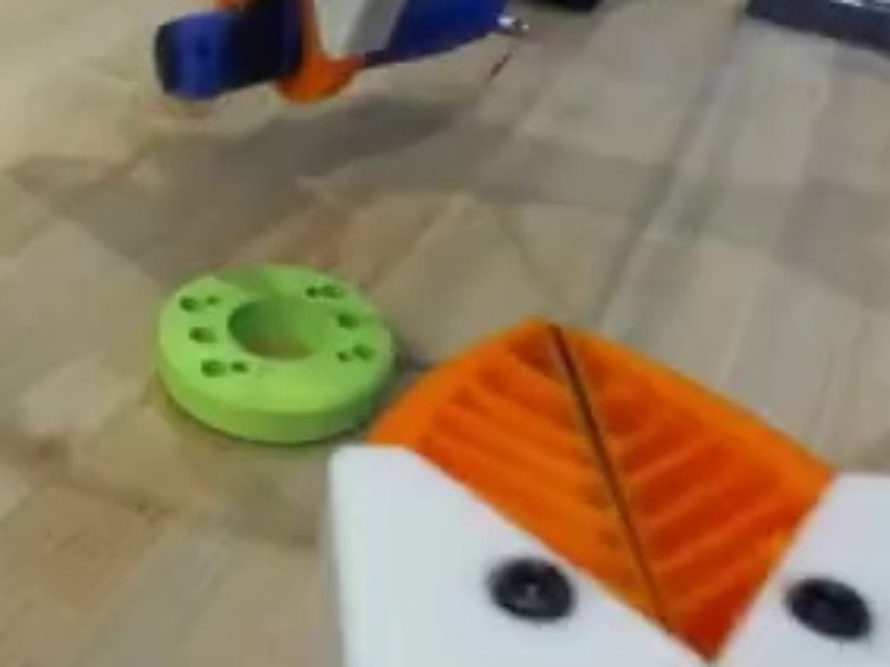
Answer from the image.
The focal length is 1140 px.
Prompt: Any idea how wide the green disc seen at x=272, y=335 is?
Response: 8.7 cm

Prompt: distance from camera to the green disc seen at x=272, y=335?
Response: 44.8 cm

